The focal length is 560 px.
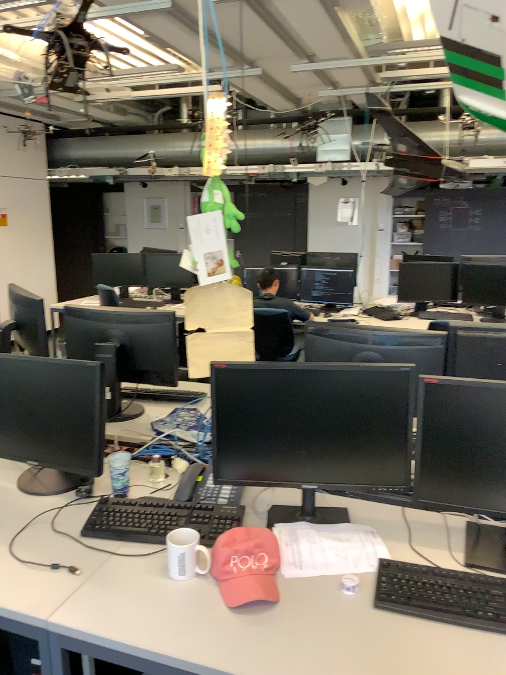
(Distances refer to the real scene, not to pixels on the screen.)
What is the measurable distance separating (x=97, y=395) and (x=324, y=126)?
3567 mm

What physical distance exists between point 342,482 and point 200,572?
45cm

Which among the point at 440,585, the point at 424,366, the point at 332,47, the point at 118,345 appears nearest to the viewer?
the point at 440,585

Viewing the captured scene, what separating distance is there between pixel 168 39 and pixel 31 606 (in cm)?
373

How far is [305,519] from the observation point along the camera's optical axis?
1633 mm

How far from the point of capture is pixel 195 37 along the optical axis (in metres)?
3.91

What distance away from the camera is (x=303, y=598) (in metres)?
1.34

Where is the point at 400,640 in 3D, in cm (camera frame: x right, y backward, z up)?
(32, -121, -67)

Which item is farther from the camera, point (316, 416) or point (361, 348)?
point (361, 348)

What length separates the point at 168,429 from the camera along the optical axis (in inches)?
89.0

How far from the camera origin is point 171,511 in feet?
5.47

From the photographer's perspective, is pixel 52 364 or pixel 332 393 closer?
pixel 332 393

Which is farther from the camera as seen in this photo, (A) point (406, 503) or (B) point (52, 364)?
(B) point (52, 364)

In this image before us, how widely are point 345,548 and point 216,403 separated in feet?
1.72

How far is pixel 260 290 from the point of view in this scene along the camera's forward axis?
4746 millimetres

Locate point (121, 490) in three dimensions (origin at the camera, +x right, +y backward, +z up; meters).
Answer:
(-0.44, -1.88, -0.54)

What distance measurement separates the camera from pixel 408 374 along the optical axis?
150 cm

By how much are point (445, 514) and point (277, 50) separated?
3654mm

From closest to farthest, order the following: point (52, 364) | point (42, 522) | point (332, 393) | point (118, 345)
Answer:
point (332, 393) < point (42, 522) < point (52, 364) < point (118, 345)

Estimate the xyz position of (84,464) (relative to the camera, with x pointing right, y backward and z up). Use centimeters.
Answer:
(-54, -182, -43)

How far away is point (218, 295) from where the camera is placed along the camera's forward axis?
172 cm

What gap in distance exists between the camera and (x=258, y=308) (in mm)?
4727

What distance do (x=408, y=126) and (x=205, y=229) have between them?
345cm
